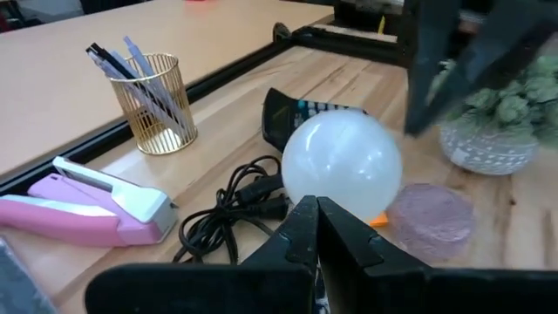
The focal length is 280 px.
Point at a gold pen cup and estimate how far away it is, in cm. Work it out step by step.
Pixel: (152, 97)
Edges: (123, 112), (186, 95)
Apparent size = √((186 - 123)² + (112 - 95)²) = 65 px
True size ≈ 7.2 cm
Distance from the camera = focal length · true size / apparent size = 280 · 7.2 / 65 = 31.0 cm
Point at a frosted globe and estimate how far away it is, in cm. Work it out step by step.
Pixel: (342, 156)
Edges: (286, 146), (400, 177)
Apparent size = √((400 - 286)² + (177 - 146)²) = 118 px
True size ≈ 5.6 cm
Distance from the camera = focal length · true size / apparent size = 280 · 5.6 / 118 = 13.3 cm
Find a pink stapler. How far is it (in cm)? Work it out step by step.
Pixel: (85, 208)
Edges: (79, 245), (98, 171)
Apparent size = √((98 - 79)² + (245 - 171)²) = 76 px
True size ≈ 7.1 cm
Distance from the camera = focal length · true size / apparent size = 280 · 7.1 / 76 = 26.2 cm
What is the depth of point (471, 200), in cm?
28.1
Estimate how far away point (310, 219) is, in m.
0.08
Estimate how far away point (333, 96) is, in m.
0.45
